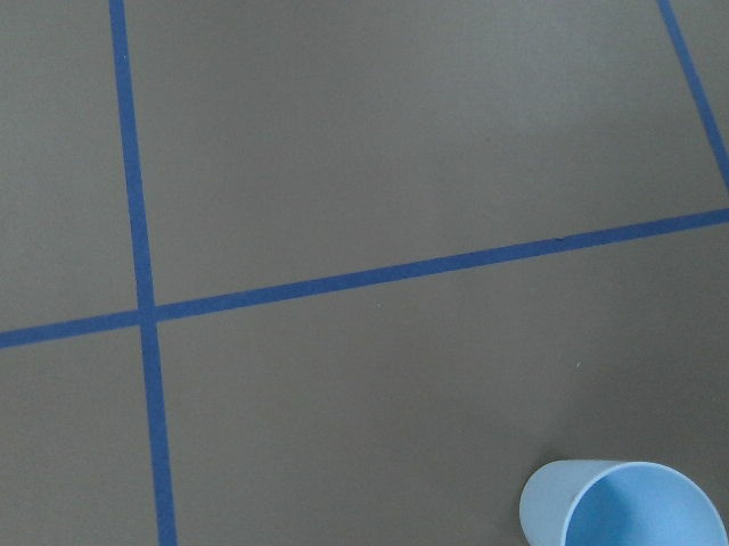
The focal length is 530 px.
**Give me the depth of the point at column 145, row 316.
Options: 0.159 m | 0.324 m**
0.324 m

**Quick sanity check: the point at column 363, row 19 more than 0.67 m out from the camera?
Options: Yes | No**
No

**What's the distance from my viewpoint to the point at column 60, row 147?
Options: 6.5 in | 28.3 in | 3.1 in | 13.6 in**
13.6 in

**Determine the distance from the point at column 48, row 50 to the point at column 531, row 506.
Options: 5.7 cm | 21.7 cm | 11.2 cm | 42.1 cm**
42.1 cm

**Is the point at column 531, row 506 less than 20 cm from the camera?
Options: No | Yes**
No

